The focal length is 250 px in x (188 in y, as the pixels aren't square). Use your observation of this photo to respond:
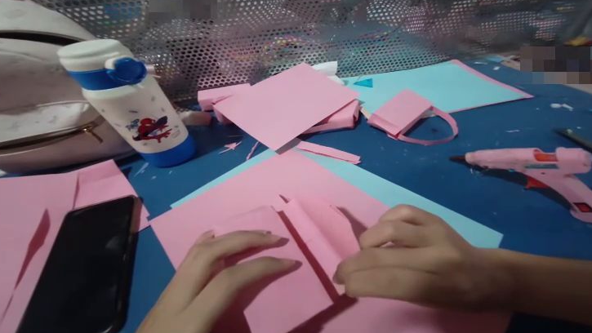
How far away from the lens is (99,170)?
354 millimetres

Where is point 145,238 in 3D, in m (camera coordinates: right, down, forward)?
(-0.165, 0.101, 0.311)

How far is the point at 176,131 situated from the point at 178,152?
4.9cm

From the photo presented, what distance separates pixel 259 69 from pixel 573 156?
1.780 ft

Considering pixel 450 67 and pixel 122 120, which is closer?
pixel 122 120

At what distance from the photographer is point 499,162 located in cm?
29.4

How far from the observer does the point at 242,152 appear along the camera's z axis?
0.392 metres

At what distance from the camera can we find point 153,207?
0.337 metres

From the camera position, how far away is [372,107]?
0.440m

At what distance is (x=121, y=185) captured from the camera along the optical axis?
35.8cm

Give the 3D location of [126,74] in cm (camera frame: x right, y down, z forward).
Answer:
(-17.3, -12.3, 23.9)

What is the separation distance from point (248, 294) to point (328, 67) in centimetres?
45.2

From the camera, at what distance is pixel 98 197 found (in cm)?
34.3

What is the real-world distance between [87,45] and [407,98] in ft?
1.420

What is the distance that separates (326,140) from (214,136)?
0.193 metres

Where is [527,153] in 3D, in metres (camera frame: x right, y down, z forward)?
(0.243, -0.018, 0.267)

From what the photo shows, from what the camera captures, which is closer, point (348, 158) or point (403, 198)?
point (403, 198)

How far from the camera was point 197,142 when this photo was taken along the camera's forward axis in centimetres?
42.3

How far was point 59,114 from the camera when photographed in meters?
0.295

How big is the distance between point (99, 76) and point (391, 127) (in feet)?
1.213
